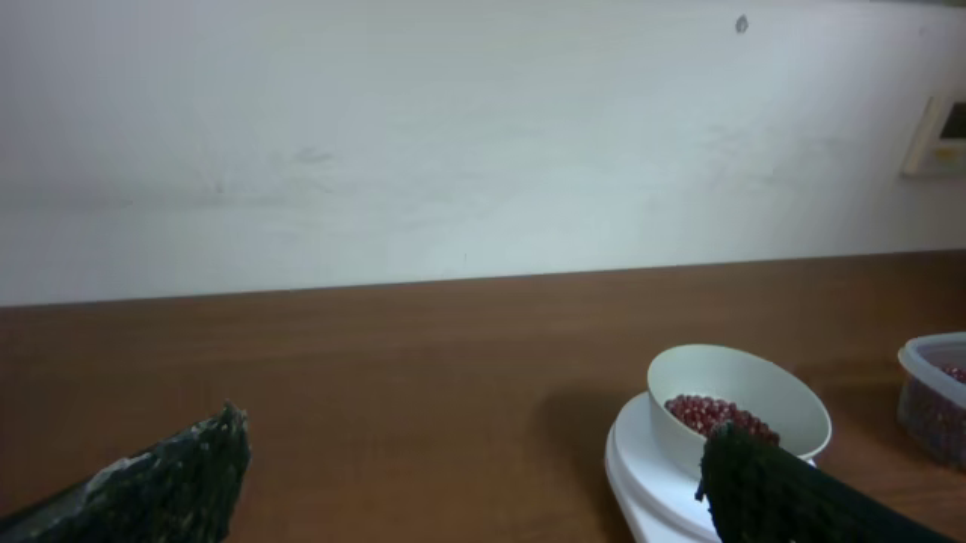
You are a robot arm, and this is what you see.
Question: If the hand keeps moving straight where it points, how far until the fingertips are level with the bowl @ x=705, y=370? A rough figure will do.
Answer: 26 centimetres

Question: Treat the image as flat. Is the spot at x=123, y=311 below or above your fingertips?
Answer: above

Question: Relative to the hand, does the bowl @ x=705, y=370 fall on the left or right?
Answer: right

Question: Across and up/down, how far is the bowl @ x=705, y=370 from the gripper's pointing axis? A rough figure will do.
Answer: right: 18 centimetres / down: 18 centimetres

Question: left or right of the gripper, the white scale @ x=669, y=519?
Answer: right

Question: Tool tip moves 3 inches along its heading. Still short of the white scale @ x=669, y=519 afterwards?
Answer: yes

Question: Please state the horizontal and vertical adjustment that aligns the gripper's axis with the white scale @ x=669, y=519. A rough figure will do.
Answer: right: 12 centimetres / down: 22 centimetres

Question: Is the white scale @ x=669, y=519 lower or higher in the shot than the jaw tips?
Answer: lower

